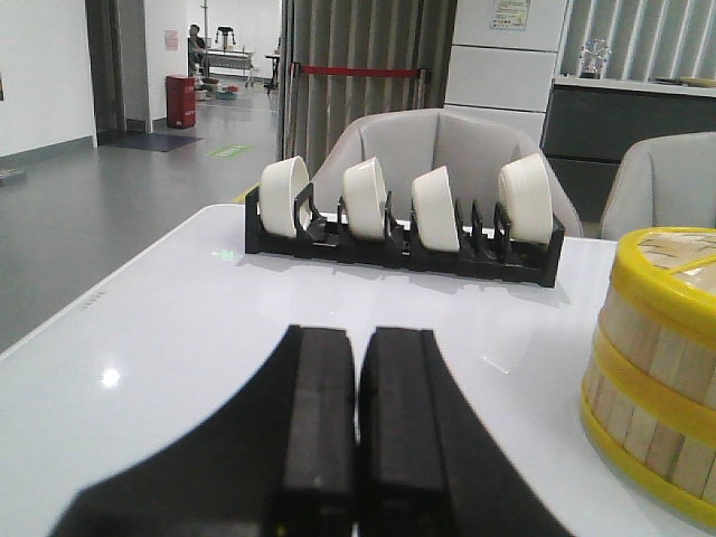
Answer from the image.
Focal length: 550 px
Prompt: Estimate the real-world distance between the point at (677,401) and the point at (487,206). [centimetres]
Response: 68.3 cm

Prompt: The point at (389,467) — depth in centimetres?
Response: 7.8 cm

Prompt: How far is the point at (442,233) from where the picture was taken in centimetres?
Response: 68.1 cm

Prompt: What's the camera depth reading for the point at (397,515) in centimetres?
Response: 7.4 cm

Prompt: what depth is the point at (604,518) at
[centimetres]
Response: 34.5 cm

